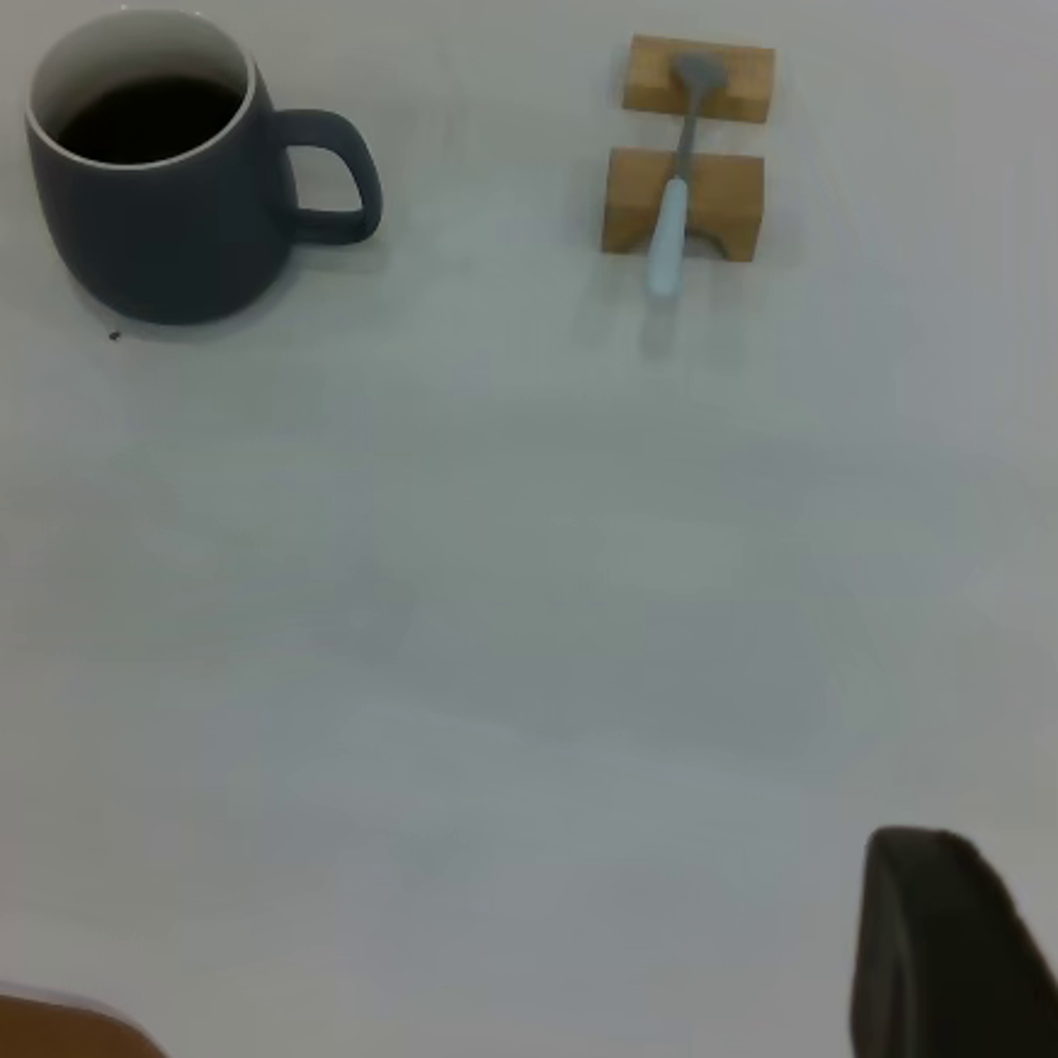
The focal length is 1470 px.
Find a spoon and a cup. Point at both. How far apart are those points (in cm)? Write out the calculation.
Spoon: pixel (678, 197), depth ≈ 54.7 cm
Cup: pixel (173, 197), depth ≈ 51.1 cm
Offset across the image ≈ 17.9 cm
Depth offset = 54.7 - 51.1 = 3.6 cm
Total distance = √(offset across the image² + depth offset²) = √(17.9² + 3.6²) = 18.3 cm
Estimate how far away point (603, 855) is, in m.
0.461
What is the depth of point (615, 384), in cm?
55.1
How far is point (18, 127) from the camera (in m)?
0.615
